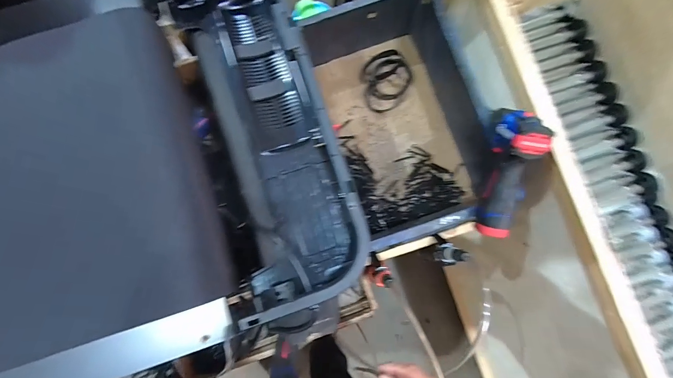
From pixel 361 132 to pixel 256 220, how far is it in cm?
40.1

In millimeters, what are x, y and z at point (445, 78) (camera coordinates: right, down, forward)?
(243, -247, 687)

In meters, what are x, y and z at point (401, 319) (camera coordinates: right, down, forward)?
(0.256, 0.514, 1.205)

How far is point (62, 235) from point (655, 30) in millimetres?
1629

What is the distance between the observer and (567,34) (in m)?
0.914

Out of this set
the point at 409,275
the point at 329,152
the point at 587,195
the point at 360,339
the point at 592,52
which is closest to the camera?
the point at 329,152

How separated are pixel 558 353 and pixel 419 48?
0.728 meters

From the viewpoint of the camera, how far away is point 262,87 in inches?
17.65

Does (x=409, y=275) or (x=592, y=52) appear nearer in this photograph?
(x=592, y=52)

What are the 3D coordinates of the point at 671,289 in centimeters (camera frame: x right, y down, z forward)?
(97.8, 29.4, 89.7)

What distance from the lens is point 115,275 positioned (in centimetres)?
82.2

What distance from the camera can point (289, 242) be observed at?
1.365 ft

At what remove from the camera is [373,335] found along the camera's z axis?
1.181m

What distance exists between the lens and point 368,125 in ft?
2.458

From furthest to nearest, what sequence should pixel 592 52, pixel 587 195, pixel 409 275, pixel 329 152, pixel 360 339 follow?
1. pixel 409 275
2. pixel 360 339
3. pixel 592 52
4. pixel 587 195
5. pixel 329 152

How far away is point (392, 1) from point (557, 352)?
839mm

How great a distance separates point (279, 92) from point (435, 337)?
1.194 meters

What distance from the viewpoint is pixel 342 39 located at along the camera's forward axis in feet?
2.470

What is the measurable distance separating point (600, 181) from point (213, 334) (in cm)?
107.8

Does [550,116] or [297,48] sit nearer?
[297,48]

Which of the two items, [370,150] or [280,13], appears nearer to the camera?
[280,13]

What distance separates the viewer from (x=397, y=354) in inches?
45.40

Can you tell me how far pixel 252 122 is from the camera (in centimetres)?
44.2
